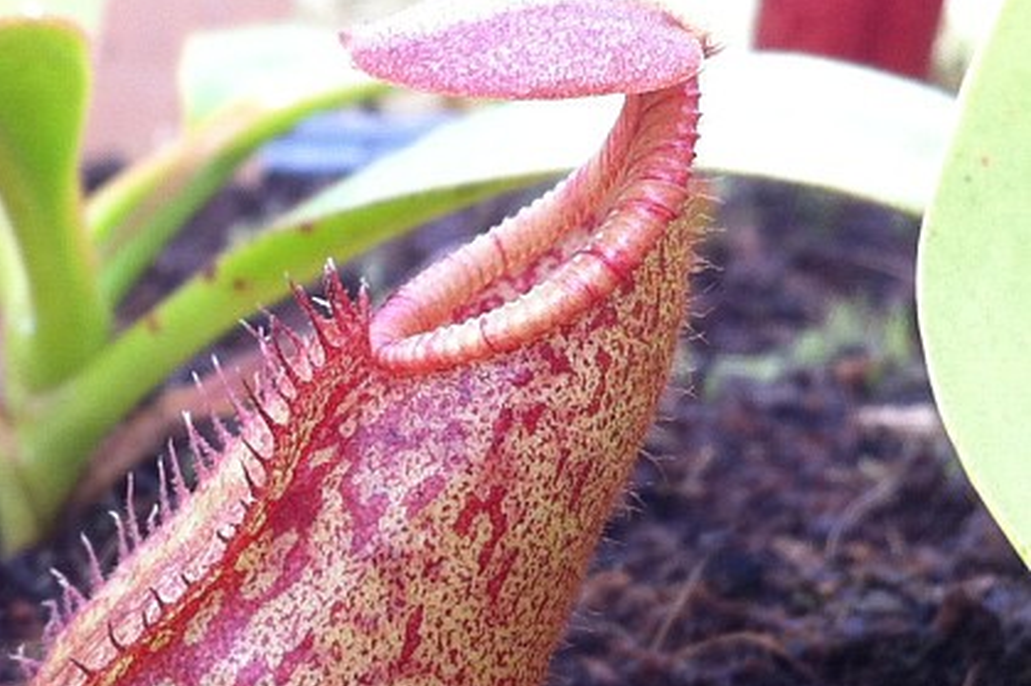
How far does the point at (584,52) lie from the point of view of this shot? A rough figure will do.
Roughly 13 cm
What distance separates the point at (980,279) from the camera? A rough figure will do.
Roughly 13 cm
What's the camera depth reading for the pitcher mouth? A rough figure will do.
Roughly 14 cm
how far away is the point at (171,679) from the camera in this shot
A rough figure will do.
Roughly 14 cm
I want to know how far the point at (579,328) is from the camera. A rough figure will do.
Roughly 13 cm
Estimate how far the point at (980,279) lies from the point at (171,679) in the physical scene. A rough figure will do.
Roughly 5 cm
